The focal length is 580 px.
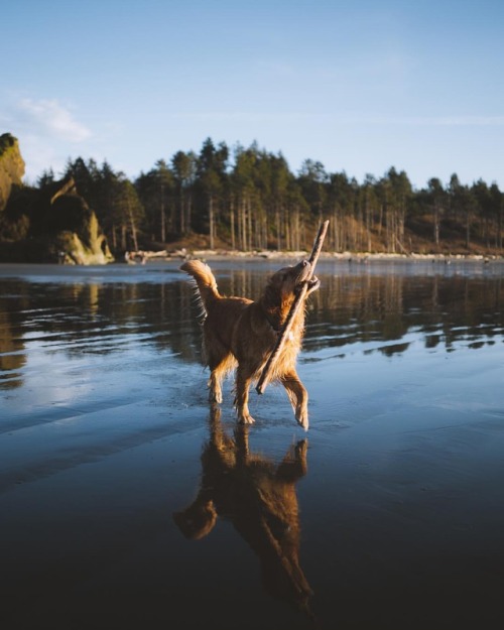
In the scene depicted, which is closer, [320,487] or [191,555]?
[191,555]

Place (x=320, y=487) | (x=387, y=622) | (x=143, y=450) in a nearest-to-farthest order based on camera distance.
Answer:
(x=387, y=622)
(x=320, y=487)
(x=143, y=450)

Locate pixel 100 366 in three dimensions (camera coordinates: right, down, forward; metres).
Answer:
(-2.47, 0.84, 9.40)

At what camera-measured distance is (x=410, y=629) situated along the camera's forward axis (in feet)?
9.26

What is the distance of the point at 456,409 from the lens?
6.87m

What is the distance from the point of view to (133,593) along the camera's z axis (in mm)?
3107

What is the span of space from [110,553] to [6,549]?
0.64m

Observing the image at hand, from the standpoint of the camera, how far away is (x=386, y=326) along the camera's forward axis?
571 inches

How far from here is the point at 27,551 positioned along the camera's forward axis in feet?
11.6

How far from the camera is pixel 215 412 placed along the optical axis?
7066 mm

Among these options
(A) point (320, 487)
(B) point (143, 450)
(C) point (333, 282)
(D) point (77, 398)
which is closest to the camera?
(A) point (320, 487)

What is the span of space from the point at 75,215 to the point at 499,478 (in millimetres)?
69696

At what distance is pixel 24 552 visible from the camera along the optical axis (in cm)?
351

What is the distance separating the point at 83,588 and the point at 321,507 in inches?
69.9

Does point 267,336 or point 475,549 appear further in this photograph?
point 267,336

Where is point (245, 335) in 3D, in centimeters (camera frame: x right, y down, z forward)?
(-8, 23, 671)

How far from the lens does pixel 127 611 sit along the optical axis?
2.94 metres

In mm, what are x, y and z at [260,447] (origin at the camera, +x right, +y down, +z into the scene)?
(85, 1306, 5719)

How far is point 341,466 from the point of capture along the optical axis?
5066 millimetres

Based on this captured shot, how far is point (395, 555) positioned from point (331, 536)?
1.43 ft

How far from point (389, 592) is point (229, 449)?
105 inches

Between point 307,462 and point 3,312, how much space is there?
46.6ft

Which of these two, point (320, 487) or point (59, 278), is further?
point (59, 278)
